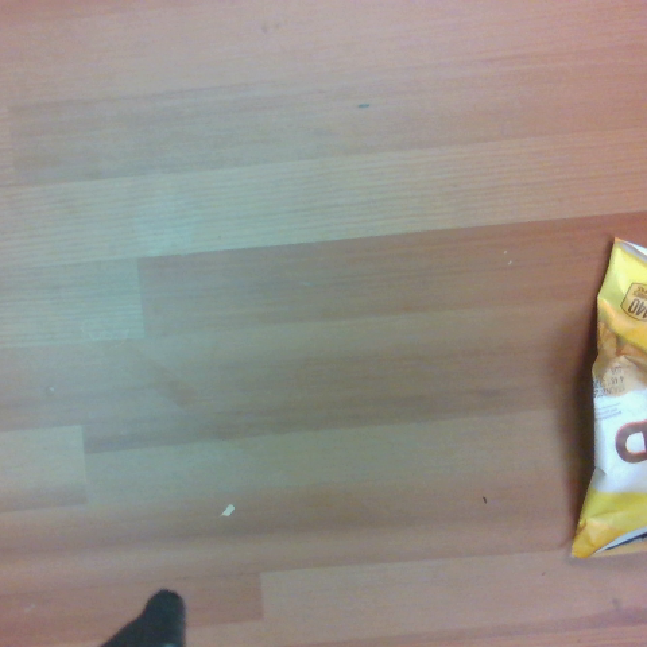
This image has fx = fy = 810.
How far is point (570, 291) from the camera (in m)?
0.435
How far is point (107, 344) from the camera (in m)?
0.436
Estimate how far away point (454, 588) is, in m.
0.432
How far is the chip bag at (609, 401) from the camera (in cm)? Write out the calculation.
Real size ≈ 15.5 cm
Edges: (609, 256), (609, 554)
Apparent size = 554 - 256 = 298 px
Distance from the camera = focal length · real size / apparent size = 810 · 15.5 / 298 = 42.1 cm
